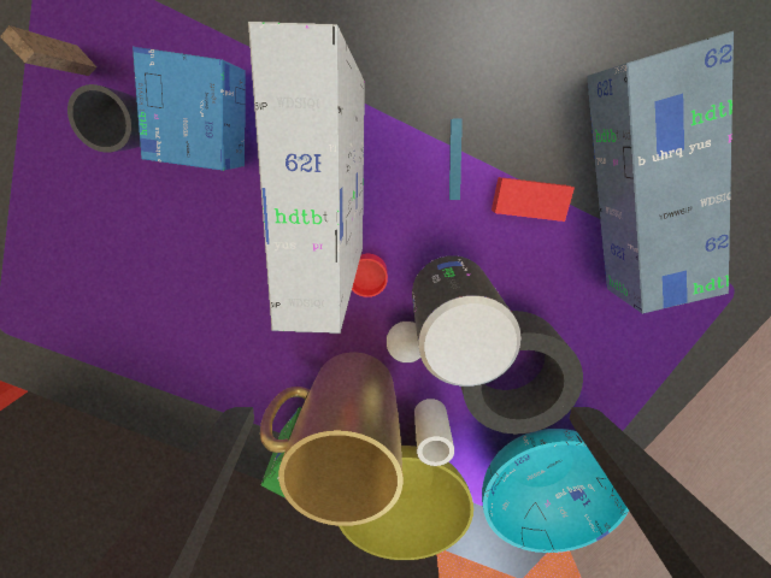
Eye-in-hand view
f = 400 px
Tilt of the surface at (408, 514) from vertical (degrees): 50
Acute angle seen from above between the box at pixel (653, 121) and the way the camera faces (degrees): 18
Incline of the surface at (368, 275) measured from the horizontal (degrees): 0
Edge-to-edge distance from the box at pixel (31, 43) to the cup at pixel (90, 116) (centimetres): 2
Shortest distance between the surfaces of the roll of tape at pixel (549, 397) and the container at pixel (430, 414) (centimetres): 3
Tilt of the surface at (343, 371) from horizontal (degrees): 86
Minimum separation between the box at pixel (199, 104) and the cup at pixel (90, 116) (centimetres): 1
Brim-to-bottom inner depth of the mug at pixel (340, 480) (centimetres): 12
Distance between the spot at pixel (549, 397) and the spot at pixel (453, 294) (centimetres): 18
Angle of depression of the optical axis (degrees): 69
